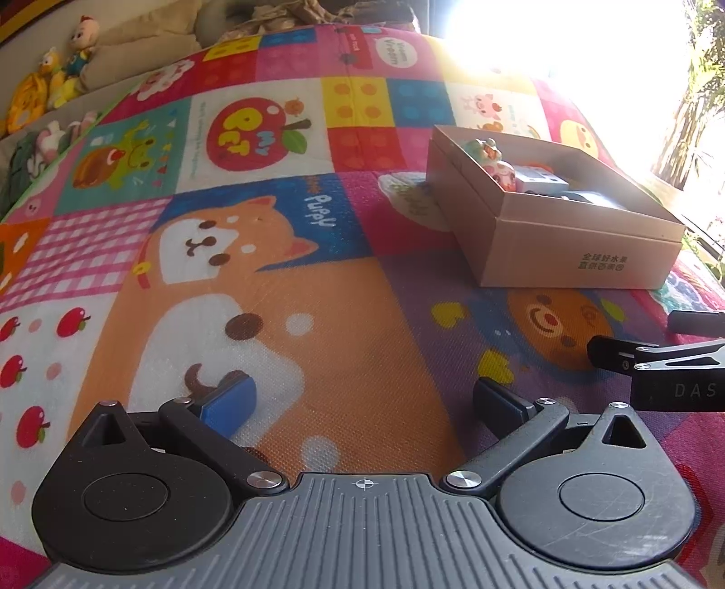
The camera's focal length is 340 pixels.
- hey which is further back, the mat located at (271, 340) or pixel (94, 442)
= mat located at (271, 340)
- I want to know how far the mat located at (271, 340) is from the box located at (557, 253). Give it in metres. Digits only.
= 0.188
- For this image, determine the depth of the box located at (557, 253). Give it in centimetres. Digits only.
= 19.8
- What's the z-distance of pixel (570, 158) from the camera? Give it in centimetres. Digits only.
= 32.9
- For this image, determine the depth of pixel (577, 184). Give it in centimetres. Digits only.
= 33.4
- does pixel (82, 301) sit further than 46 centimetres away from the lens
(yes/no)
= no
